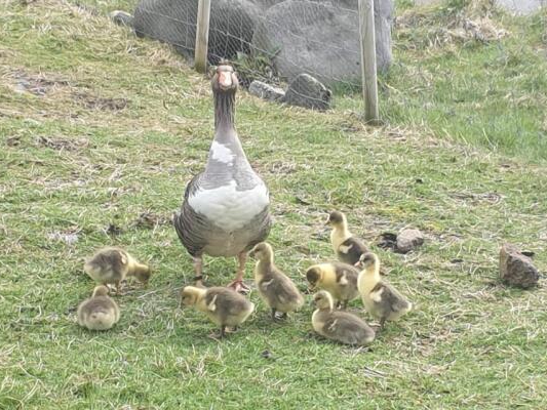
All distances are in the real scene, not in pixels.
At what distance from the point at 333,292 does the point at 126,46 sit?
22.8 ft

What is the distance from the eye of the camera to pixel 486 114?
10.8 metres

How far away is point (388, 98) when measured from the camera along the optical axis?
36.1 feet

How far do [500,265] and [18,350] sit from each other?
3.24m

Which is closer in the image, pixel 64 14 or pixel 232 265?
pixel 232 265

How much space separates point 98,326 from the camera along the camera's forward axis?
18.6ft

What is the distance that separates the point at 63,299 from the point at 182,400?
1558 mm

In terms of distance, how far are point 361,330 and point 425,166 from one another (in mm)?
3679

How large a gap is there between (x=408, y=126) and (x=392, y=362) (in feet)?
16.6

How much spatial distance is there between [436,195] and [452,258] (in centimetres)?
141

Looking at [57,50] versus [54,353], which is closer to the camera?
[54,353]

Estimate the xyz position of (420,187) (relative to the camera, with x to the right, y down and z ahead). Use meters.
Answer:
(1.29, -0.16, 8.50)

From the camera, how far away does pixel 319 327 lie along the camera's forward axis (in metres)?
5.63

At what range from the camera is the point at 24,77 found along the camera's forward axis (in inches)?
429

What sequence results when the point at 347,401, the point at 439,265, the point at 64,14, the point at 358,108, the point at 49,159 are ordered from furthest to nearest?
the point at 64,14 > the point at 358,108 > the point at 49,159 > the point at 439,265 > the point at 347,401

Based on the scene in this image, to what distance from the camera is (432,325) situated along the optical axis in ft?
19.5

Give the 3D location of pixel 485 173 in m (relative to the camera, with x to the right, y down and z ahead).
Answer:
(1.96, -0.29, 8.89)

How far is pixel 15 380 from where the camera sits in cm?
505

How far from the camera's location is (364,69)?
10.0 meters

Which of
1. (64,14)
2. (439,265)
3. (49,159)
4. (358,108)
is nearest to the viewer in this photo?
(439,265)

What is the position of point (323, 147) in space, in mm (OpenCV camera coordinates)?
(492, -567, 9469)

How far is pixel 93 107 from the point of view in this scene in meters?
10.3

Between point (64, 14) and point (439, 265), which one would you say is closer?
point (439, 265)
